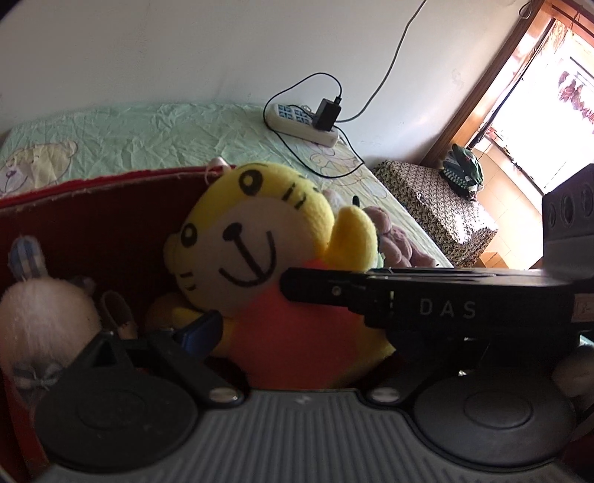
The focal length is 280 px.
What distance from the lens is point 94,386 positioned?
50 mm

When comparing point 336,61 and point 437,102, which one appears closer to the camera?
point 336,61

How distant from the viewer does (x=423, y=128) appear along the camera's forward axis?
114.2 centimetres

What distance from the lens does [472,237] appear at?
114.3 centimetres

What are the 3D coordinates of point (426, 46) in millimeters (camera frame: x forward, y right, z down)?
(704, 414, -698)

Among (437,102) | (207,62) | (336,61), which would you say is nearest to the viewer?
(207,62)

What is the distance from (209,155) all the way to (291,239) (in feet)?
1.117

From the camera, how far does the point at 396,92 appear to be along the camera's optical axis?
0.843m

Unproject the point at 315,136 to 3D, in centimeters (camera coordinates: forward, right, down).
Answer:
(58.4, 2.0, -24.8)

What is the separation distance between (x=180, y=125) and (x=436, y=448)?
0.546 m

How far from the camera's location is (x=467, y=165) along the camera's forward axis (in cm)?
122.6

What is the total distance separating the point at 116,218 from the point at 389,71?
900mm

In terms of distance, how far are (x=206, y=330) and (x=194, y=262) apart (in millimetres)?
48

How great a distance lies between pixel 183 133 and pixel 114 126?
0.440 ft

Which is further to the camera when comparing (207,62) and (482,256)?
(482,256)

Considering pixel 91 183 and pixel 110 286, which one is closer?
pixel 91 183

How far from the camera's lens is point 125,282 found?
0.192 metres

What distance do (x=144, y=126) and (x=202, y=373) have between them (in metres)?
0.485

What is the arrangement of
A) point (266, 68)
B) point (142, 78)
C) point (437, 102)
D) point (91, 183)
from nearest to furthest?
point (91, 183), point (142, 78), point (266, 68), point (437, 102)

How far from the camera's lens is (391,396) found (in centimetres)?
6.0

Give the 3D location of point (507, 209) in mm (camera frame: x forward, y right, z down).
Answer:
(2053, 1854, -354)

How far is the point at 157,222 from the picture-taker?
0.583ft

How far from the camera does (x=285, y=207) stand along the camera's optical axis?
5.75 inches
